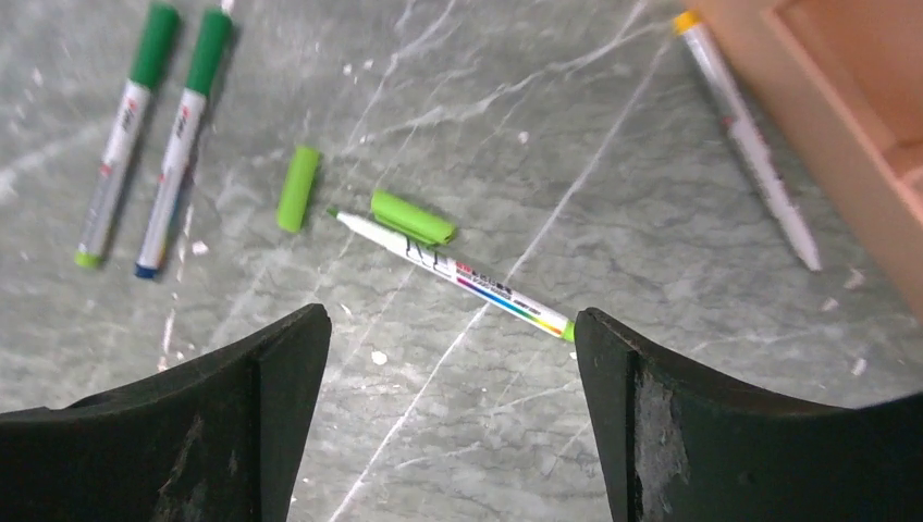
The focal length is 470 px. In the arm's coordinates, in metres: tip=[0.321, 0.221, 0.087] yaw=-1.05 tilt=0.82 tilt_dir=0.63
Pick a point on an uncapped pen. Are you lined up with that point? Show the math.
Uncapped pen: pixel (456, 272)
Where the gripper would land if lowered vertically: (478, 287)
Gap right in the image ~ -0.011 m
Gap up in the image ~ 0.007 m
Image right, in the arm's axes = (cos(yaw), sin(yaw)) = (cos(-1.05), sin(-1.05)) = (0.498, -0.867)
Image up, in the arm's axes = (-sin(yaw), cos(yaw)) = (0.867, 0.498)
Move = gap right * image right + gap up * image up = -0.011 * (0.498, -0.867) + 0.007 * (0.867, 0.498) = (0.001, 0.013) m
Target = tip + move = (0.321, 0.221) + (0.001, 0.013) = (0.322, 0.234) m
Length of the move = sqrt(0.001**2 + 0.013**2) = 0.013 m
Lined up (within 0.02 m)? 0.013 < 0.02, so yes
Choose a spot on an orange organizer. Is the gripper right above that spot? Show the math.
Orange organizer: pixel (838, 120)
Where the gripper would land if lowered vertically: (478, 287)
Gap right in the image ~ 0.138 m
Gap up in the image ~ 0.070 m
Image right, in the arm's axes = (cos(yaw), sin(yaw)) = (cos(-1.05), sin(-1.05)) = (0.498, -0.867)
Image up, in the arm's axes = (-sin(yaw), cos(yaw)) = (0.867, 0.498)
Move = gap right * image right + gap up * image up = 0.138 * (0.498, -0.867) + 0.070 * (0.867, 0.498) = (0.129, -0.085) m
Target = tip + move = (0.321, 0.221) + (0.129, -0.085) = (0.450, 0.136) m
Length of the move = sqrt(0.129**2 + (-0.085)**2) = 0.154 m
Lined up (within 0.02 m)? 0.154 >= 0.02, so no
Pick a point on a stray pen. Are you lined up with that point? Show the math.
Stray pen: pixel (750, 141)
Where the gripper would land if lowered vertically: (478, 287)
Gap right in the image ~ 0.120 m
Gap up in the image ~ 0.067 m
Image right, in the arm's axes = (cos(yaw), sin(yaw)) = (cos(-1.05), sin(-1.05)) = (0.498, -0.867)
Image up, in the arm's axes = (-sin(yaw), cos(yaw)) = (0.867, 0.498)
Move = gap right * image right + gap up * image up = 0.120 * (0.498, -0.867) + 0.067 * (0.867, 0.498) = (0.118, -0.071) m
Target = tip + move = (0.321, 0.221) + (0.118, -0.071) = (0.439, 0.150) m
Length of the move = sqrt(0.118**2 + (-0.071)**2) = 0.138 m
Lined up (within 0.02 m)? 0.138 >= 0.02, so no
